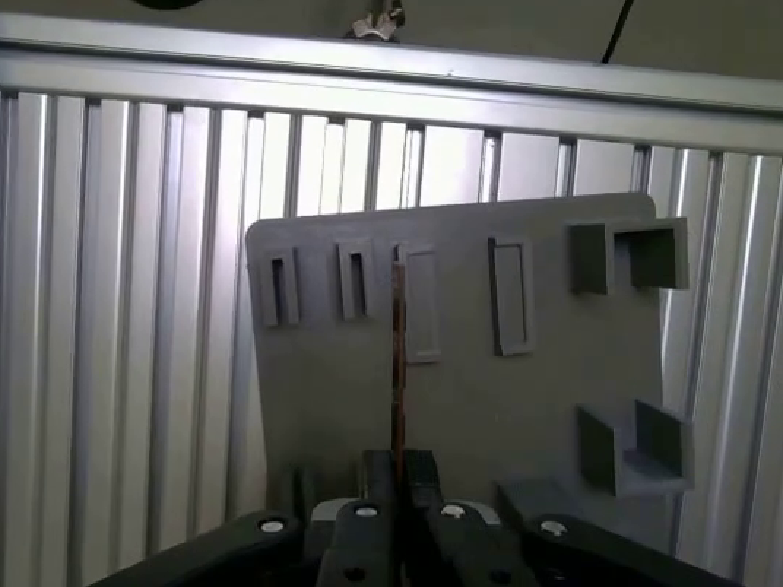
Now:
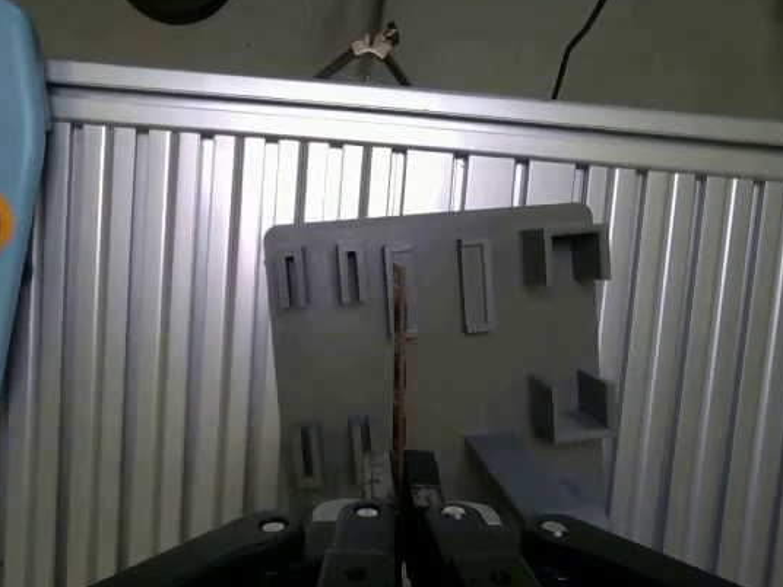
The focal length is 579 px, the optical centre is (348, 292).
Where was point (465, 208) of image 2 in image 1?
[497, 198]
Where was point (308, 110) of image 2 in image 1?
[301, 76]
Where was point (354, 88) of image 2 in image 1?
[358, 48]
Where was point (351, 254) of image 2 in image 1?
[355, 257]
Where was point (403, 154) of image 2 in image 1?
[421, 130]
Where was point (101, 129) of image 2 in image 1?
[41, 98]
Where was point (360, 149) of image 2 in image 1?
[366, 125]
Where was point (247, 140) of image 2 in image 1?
[225, 113]
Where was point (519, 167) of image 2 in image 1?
[563, 147]
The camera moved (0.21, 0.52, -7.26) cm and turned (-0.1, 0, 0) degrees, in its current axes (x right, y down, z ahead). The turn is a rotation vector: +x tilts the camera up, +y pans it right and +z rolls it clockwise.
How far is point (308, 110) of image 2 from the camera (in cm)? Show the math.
In image 1: (301, 76)
Lens distortion: small
With the camera's turn undone = (301, 76) rotated by (0.1, 0, 0) degrees = (301, 75)
Parallax in y = 75 - 110 = -35 px
Pixels from centre = 75 - 292 = -217 px
Depth = (focal length · move down - pixels from centre · move ahead) / parallax = (579 · 0.52 - (-217) · (-7.26)) / (-35) = (301.08 - 1575.42) / (-35) = -1274.34 / (-35) = 36.4 cm
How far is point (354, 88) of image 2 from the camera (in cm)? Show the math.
In image 1: (358, 48)
Lens distortion: small
With the camera's turn undone = (358, 48) rotated by (0.1, 0, 0) degrees = (358, 47)
Parallax in y = 47 - 88 = -41 px
Pixels from centre = 47 - 292 = -245 px
Depth = (focal length · move down - pixels from centre · move ahead) / parallax = (579 · 0.52 - (-245) · (-7.26)) / (-41) = (301.08 - 1778.7) / (-41) = -1477.62 / (-41) = 36.0 cm
